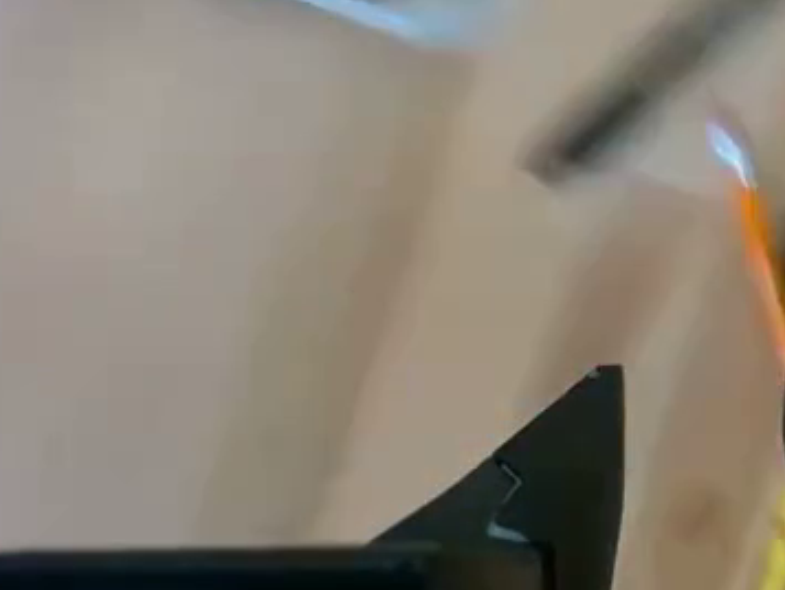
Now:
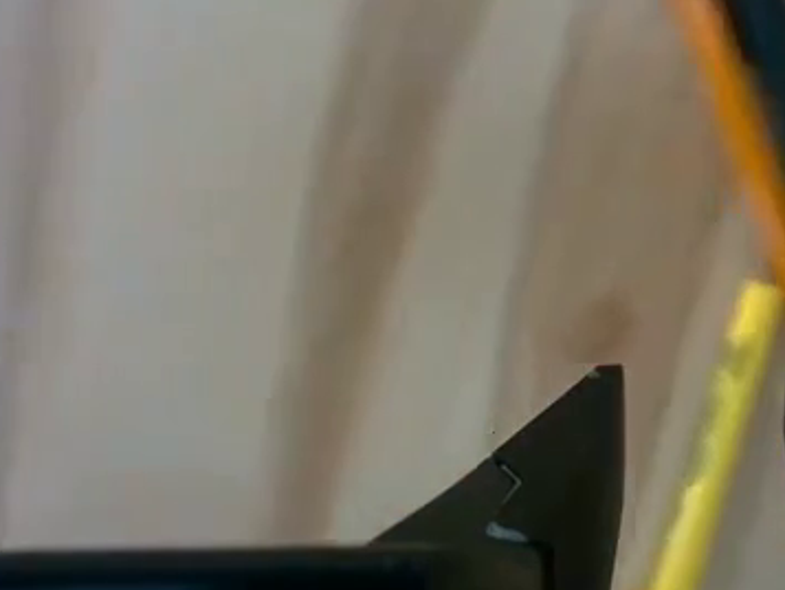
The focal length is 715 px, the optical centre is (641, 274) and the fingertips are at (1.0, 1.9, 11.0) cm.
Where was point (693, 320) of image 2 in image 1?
[758, 503]
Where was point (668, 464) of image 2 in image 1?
out of view
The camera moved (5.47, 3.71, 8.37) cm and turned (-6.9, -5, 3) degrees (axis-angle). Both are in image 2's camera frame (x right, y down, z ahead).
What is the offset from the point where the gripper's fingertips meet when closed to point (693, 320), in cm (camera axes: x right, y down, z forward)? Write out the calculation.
Same point in image 1: (758, 503)
Lens distortion: small
With the camera's turn undone = (758, 503) rotated by (6.9, 5, -3) degrees = (828, 407)
Parallax in x = 828 - 693 = 135 px
Pixels from centre = 828 - 641 = 187 px
Depth = (focal length * move right - pixels from centre * move ahead) / parallax = (715 * 5.47 - 187 * 8.37) / 135 = (3911.05 - 1565.19) / 135 = 2345.86 / 135 = 17.4 cm
Right of the camera = (x - centre x) * depth / focal length = (693 - 641) * 17.4 / 715 = 1.3 cm
Down from the camera = (y - centre y) * depth / focal length = (320 - 274) * 17.4 / 715 = 1.1 cm
From the fingertips = (right, down, depth) - fingertips = (1.3, 1.1, 17.4) - (1.0, 1.9, 11.0) = (0.3, -0.8, 6.4) cm
Between the fingers? no
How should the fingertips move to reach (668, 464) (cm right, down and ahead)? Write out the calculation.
Same point in image 1: out of view, so can't triangulate
Depth by eye ≈ 18.0 cm
Right of the camera = (x - centre x) * depth / focal length = (668 - 641) * 18.0 / 715 = 0.7 cm
Down from the camera = (y - centre y) * depth / focal length = (464 - 274) * 18.0 / 715 = 4.8 cm
From the fingertips = (right, down, depth) - fingertips = (0.7, 4.8, 18.0) - (1.0, 1.9, 11.0) = (-0.3, 2.9, 7.0) cm
Between the fingers? no
